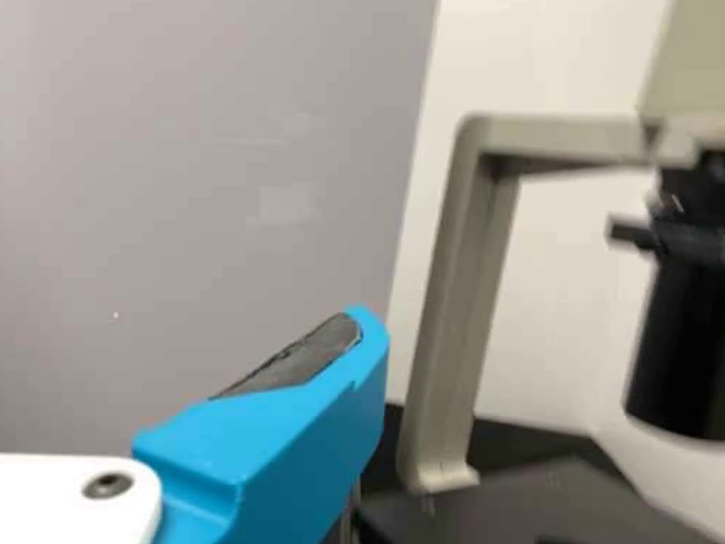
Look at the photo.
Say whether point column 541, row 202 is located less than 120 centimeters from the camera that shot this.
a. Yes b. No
a.

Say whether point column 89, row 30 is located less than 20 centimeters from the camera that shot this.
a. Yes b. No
b.

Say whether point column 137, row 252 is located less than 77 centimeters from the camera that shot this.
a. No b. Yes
b.

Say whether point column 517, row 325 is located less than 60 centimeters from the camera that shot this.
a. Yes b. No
b.

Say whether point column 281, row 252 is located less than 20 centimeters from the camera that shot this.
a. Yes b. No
b.

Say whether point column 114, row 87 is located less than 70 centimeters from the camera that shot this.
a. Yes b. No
a.

